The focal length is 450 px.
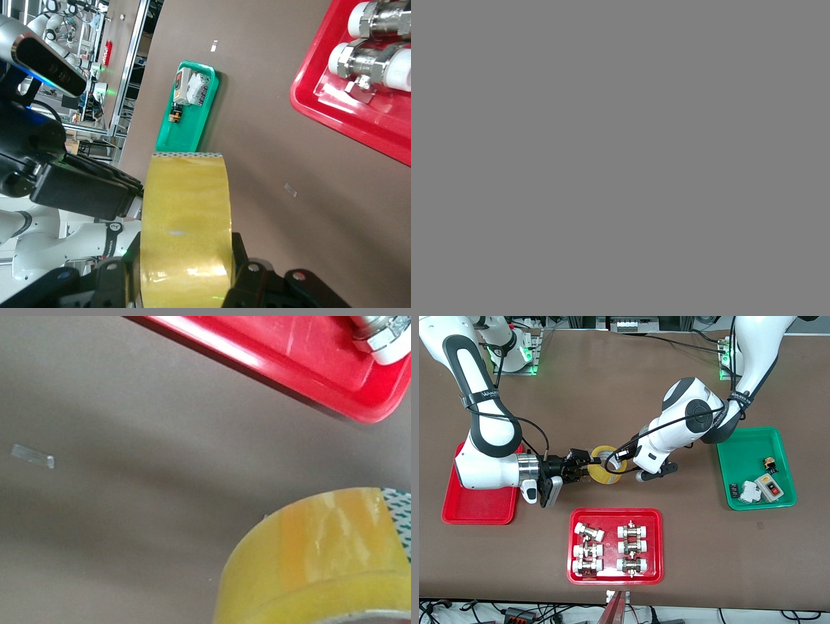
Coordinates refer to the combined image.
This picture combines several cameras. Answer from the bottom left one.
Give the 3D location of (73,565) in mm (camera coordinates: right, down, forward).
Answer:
(-105, 78, 368)

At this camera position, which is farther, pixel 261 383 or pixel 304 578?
pixel 261 383

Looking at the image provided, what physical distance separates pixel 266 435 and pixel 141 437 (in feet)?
0.35

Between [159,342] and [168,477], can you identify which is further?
[168,477]

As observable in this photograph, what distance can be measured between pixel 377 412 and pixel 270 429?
0.312ft

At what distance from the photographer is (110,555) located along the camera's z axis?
37.5 centimetres

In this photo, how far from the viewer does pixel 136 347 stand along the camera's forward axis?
338 millimetres

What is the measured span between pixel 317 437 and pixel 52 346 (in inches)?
8.92

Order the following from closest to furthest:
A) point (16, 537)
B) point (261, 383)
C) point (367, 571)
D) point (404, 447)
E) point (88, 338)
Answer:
point (367, 571), point (88, 338), point (16, 537), point (261, 383), point (404, 447)

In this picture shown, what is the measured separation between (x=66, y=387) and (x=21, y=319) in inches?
1.91

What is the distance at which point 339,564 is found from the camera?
120 mm

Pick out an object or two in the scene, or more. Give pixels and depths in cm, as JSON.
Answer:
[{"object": "tape", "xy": [347, 565], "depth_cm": 11.8}]

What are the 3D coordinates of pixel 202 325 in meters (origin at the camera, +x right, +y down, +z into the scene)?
(-0.001, -0.101, 0.328)

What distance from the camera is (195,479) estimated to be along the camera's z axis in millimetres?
379

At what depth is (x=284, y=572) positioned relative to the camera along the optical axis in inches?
5.03

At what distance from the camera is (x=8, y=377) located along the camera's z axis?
1.046 feet

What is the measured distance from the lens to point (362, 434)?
41.8 centimetres

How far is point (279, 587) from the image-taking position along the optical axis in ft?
0.41
